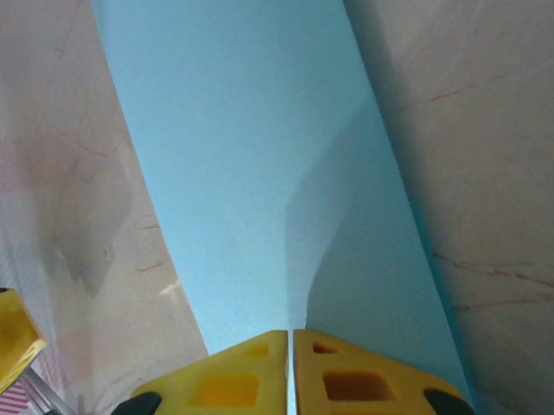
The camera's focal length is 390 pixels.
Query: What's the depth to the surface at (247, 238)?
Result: 10.6 centimeters
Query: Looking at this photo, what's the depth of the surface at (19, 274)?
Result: 38.0 centimeters
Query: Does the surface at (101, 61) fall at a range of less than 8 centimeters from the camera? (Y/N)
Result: N
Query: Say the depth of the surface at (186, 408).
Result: 6.0 centimeters
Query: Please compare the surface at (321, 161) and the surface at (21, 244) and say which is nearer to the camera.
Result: the surface at (321, 161)
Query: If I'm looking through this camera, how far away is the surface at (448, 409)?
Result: 5.8 centimeters
